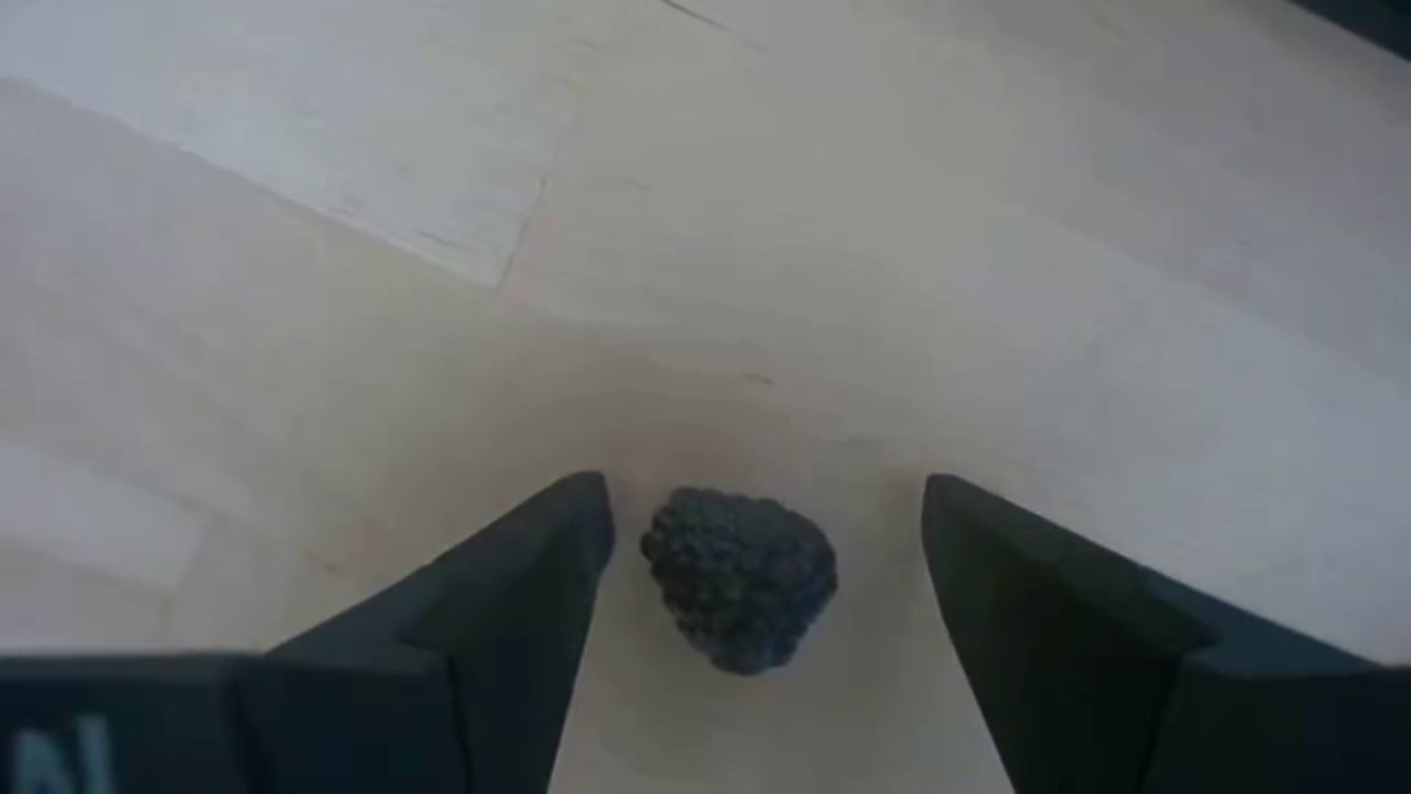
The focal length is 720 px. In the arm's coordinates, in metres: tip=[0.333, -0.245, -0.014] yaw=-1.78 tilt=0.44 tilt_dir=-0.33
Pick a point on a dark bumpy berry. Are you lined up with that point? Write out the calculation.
Dark bumpy berry: pixel (739, 578)
Spot straight below the gripper: (779, 521)
Error right in the picture ~ -0.007 m
Error up in the picture ~ -0.008 m
Picture right, in the arm's axes = (cos(yaw), sin(yaw)) = (cos(-1.78), sin(-1.78)) = (-0.208, -0.978)
Picture up, in the arm's axes = (-sin(yaw), cos(yaw)) = (0.978, -0.208)
Move = error right * picture right + error up * picture up = -0.007 * (-0.208, -0.978) + (-0.008) * (0.978, -0.208) = (-0.006, 0.009) m
Target = tip + move = (0.333, -0.245) + (-0.006, 0.009) = (0.327, -0.236) m
Length of the move = sqrt((-0.006)**2 + 0.009**2) = 0.011 m
Lined up (within 0.02 m)? 0.011 < 0.02, so yes
